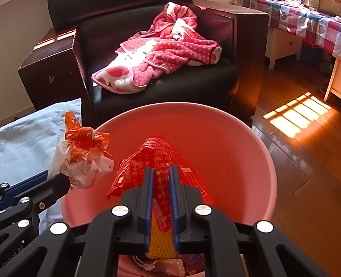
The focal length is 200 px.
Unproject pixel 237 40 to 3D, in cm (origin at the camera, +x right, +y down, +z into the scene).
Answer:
(25.3, -35.1, 64.6)

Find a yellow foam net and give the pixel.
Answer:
[159, 244]

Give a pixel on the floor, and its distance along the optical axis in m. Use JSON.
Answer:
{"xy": [323, 166], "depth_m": 0.718}

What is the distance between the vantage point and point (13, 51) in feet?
2.843

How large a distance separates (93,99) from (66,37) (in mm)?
278

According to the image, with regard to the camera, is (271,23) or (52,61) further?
(271,23)

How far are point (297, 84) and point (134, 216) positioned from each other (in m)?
1.509

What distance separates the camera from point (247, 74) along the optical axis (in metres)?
0.776

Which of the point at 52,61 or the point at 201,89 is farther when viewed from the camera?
the point at 201,89

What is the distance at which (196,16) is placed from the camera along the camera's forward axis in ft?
2.622

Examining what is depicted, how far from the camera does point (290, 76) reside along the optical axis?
1280mm

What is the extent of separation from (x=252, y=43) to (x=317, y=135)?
597 mm

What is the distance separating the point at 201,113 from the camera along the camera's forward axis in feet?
0.864

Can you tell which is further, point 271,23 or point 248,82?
point 271,23

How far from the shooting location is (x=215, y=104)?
2.466 ft

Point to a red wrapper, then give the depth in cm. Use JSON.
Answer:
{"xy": [156, 163], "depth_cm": 12.5}

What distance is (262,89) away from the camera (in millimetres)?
1174

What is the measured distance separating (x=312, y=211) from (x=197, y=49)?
76.0 centimetres

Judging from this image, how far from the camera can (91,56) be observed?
855mm

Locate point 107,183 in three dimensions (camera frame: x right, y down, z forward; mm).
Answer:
(-85, 63, 260)

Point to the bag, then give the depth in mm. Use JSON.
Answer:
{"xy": [84, 159], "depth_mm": 152}
